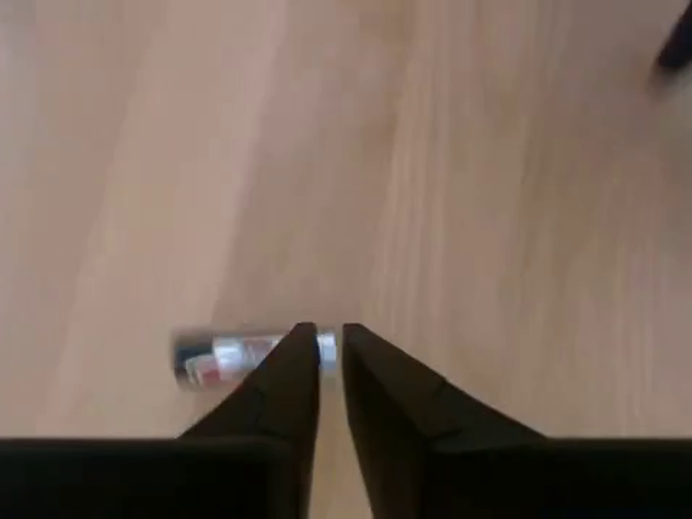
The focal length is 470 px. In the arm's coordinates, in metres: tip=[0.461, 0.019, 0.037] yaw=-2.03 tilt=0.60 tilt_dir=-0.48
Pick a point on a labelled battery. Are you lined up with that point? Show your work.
Labelled battery: at (202, 358)
Spot straight below the gripper: (323, 358)
Offset right in the picture: about -0.040 m
Offset up in the picture: about -0.001 m
Picture right, in the arm's axes = (cos(yaw), sin(yaw)) = (cos(-2.03), sin(-2.03)) = (-0.443, -0.896)
Picture up, in the arm's axes = (-sin(yaw), cos(yaw)) = (0.896, -0.443)
Move = offset right * picture right + offset up * picture up = -0.040 * (-0.443, -0.896) + (-0.001) * (0.896, -0.443) = (0.017, 0.036) m
Goal = tip + move = (0.461, 0.019) + (0.017, 0.036) = (0.478, 0.055) m
Length of the move = sqrt(0.017^2 + 0.036^2) = 0.040 m
Lined up (within 0.02 m)? 0.040 >= 0.02, so no
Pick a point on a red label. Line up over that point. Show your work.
Red label: at (240, 355)
Spot straight below the gripper: (323, 358)
Offset right in the picture: about -0.027 m
Offset up in the picture: about 0.001 m
Picture right, in the arm's axes = (cos(yaw), sin(yaw)) = (cos(-2.03), sin(-2.03)) = (-0.443, -0.896)
Picture up, in the arm's axes = (-sin(yaw), cos(yaw)) = (0.896, -0.443)
Move = offset right * picture right + offset up * picture up = -0.027 * (-0.443, -0.896) + 0.001 * (0.896, -0.443) = (0.013, 0.024) m
Goal = tip + move = (0.461, 0.019) + (0.013, 0.024) = (0.474, 0.043) m
Length of the move = sqrt(0.013^2 + 0.024^2) = 0.027 m
Already lined up (within 0.02 m)? 0.027 >= 0.02, so no
